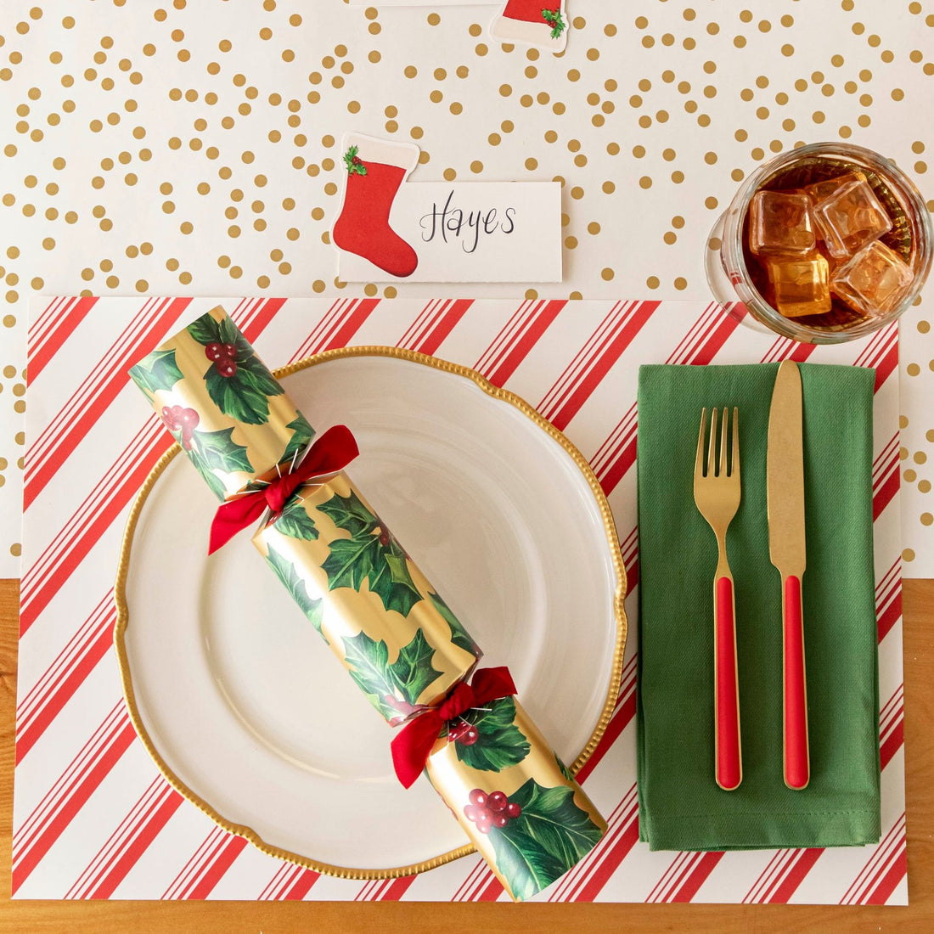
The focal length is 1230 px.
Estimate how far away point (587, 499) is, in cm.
62.0
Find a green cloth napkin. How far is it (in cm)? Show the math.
Pixel: (756, 617)
Endpoints: (753, 367), (756, 846)
Size in the image = √((756 - 753)² + (846 - 367)²) = 479 px
Actual size ≈ 24.8 cm
Depth = focal length · actual size / size in the image = 1230 · 24.8 / 479 = 63.7 cm
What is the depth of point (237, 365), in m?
0.573
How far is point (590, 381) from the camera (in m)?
0.656
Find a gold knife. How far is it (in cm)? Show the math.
Pixel: (790, 561)
Endpoints: (782, 363), (796, 790)
Size in the image = √((796 - 782)² + (790 - 363)²) = 427 px
Actual size ≈ 21.8 cm
Depth = focal length · actual size / size in the image = 1230 · 21.8 / 427 = 62.8 cm
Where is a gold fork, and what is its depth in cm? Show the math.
Pixel: (719, 517)
Endpoints: (713, 411), (730, 790)
Size in the image = √((730 - 713)² + (790 - 411)²) = 379 px
Actual size ≈ 19.2 cm
Depth = focal length · actual size / size in the image = 1230 · 19.2 / 379 = 62.3 cm
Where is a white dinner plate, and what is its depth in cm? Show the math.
Pixel: (284, 676)
Endpoints: (168, 777), (571, 448)
Size in the image = √((571 - 168)² + (777 - 448)²) = 520 px
Actual size ≈ 26.5 cm
Depth = focal length · actual size / size in the image = 1230 · 26.5 / 520 = 62.7 cm
